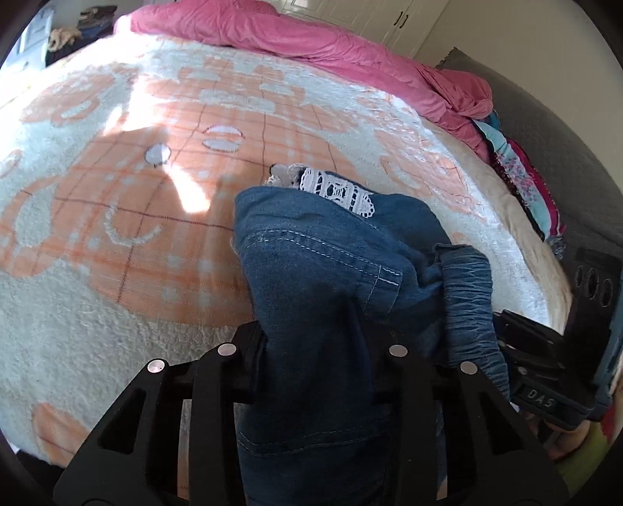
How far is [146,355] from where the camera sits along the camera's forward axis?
0.287ft

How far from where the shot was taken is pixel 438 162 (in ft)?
1.320

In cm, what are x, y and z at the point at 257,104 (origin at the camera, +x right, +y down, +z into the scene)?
(-7.2, -18.9, 27.0)

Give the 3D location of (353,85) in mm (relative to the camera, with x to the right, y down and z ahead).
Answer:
(117, -457, 555)

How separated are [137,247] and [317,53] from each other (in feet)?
2.490

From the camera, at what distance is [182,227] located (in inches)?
5.32

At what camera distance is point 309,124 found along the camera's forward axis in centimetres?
28.1

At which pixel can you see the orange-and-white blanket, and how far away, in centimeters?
(117, 234), 11.2 centimeters

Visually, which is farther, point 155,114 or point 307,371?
point 155,114

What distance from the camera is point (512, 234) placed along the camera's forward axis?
39.9 centimetres

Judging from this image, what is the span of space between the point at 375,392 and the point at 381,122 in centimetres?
46.9

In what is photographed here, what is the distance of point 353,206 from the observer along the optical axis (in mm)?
165

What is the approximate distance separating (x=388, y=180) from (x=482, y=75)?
1.929 metres

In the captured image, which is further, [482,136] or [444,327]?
[482,136]

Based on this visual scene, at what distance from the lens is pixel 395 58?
0.720 m

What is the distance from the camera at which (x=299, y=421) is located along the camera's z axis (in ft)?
0.262

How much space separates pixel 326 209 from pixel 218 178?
0.316 feet

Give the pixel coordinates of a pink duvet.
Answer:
[312, 39]

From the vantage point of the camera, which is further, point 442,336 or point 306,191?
point 306,191
